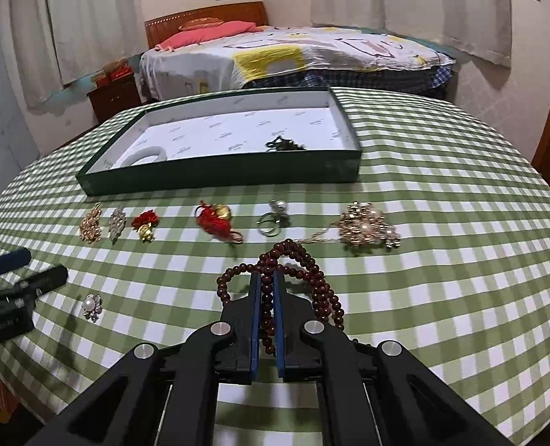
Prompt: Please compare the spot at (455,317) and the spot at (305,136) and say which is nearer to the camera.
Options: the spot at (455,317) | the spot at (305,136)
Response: the spot at (455,317)

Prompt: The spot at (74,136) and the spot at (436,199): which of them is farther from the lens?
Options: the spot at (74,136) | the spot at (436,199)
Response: the spot at (74,136)

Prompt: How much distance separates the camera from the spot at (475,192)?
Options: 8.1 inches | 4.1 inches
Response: 8.1 inches

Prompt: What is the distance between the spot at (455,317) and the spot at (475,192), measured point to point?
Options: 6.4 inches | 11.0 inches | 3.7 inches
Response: 6.4 inches

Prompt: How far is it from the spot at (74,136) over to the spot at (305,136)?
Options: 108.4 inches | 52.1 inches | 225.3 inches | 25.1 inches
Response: 108.4 inches

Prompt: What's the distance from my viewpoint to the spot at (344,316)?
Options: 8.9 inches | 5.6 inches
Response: 5.6 inches

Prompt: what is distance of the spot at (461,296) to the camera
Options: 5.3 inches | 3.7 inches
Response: 5.3 inches

